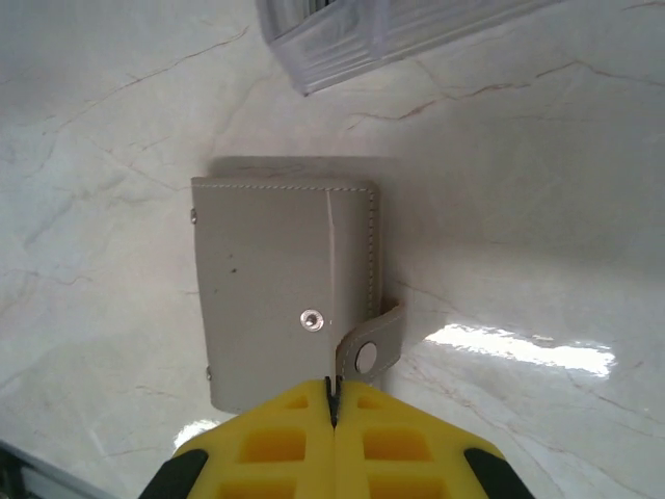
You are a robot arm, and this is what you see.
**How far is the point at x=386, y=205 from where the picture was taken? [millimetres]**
146

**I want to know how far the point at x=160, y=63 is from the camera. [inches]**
6.8

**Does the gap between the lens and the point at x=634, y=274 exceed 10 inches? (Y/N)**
N

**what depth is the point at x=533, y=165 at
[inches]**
4.9

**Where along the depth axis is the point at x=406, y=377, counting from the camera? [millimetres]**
159

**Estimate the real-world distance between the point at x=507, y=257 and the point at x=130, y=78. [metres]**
0.175

